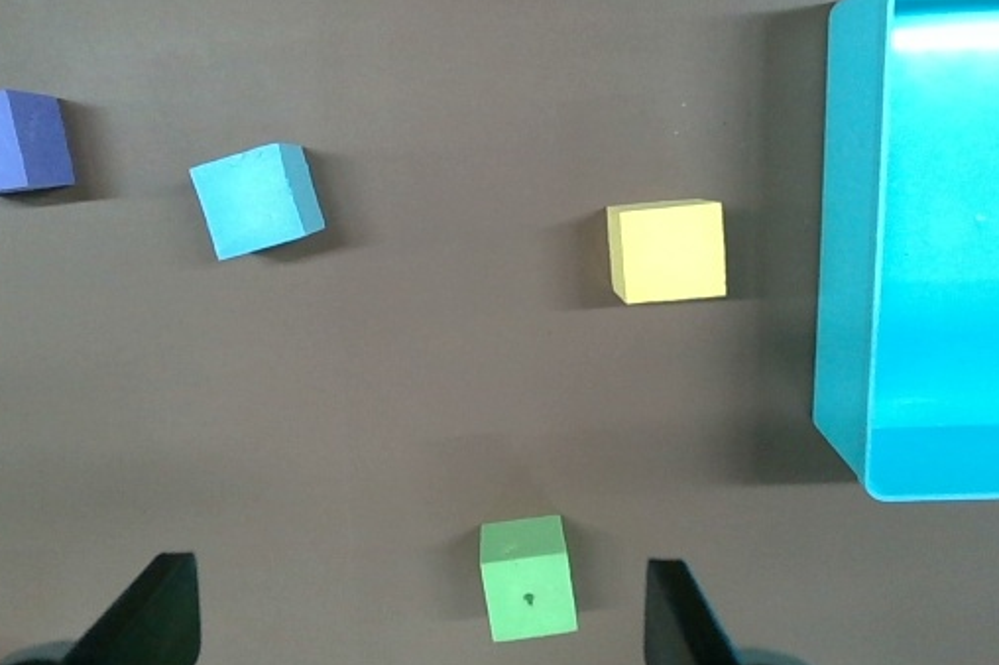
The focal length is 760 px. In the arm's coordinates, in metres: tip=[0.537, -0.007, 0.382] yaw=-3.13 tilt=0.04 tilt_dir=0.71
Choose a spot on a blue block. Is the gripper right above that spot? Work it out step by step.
Blue block: pixel (258, 195)
Spot straight below the gripper: (474, 305)
Gap right in the image ≈ -0.134 m
Gap up in the image ≈ 0.080 m
Image right, in the arm's axes = (cos(yaw), sin(yaw)) = (cos(-3.13), sin(-3.13)) = (-1.000, -0.012)
Image up, in the arm's axes = (-sin(yaw), cos(yaw)) = (0.012, -1.000)
Move = gap right * image right + gap up * image up = -0.134 * (-1.000, -0.012) + 0.080 * (0.012, -1.000) = (0.135, -0.078) m
Target = tip + move = (0.537, -0.007) + (0.135, -0.078) = (0.672, -0.085) m
Length of the move = sqrt(0.135^2 + (-0.078)^2) = 0.156 m
Lined up (within 0.02 m)? 0.156 >= 0.02, so no
